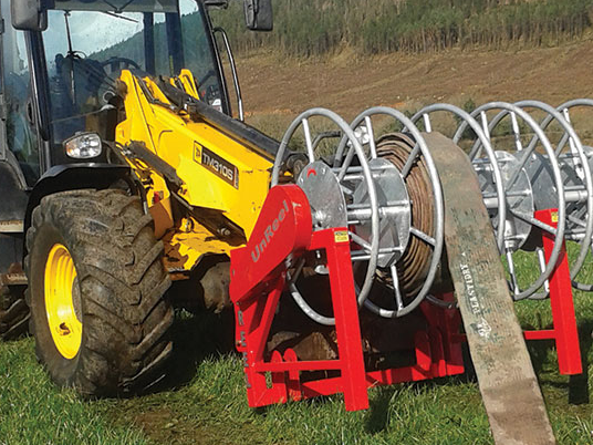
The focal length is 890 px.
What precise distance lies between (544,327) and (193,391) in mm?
2565

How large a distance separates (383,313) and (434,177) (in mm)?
758

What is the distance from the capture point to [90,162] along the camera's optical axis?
585cm

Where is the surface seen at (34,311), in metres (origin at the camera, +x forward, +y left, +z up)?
(5.64, 1.63, -0.56)

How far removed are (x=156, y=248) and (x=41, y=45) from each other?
2013mm

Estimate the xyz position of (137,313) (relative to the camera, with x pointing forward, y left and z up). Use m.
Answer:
(4.82, 0.85, -0.49)

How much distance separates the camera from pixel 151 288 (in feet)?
15.9

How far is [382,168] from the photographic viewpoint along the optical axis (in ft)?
13.1

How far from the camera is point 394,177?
3950 millimetres

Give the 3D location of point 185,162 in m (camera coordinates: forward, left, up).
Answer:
(5.38, 0.66, 0.36)

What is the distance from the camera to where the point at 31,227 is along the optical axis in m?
5.62

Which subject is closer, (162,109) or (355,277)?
(355,277)

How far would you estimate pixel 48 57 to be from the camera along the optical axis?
6.15 metres

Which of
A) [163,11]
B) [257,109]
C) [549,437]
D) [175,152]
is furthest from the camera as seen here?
[257,109]

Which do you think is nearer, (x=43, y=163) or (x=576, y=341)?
(x=576, y=341)

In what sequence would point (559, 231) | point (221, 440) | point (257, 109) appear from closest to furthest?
point (559, 231) < point (221, 440) < point (257, 109)

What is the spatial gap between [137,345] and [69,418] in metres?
0.51

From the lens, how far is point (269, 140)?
17.2 ft

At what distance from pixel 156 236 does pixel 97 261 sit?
0.69 m

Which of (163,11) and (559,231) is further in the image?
(163,11)

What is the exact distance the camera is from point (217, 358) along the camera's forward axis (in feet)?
19.4

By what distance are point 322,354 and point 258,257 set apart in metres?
0.91

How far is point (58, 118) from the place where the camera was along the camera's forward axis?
20.2 ft
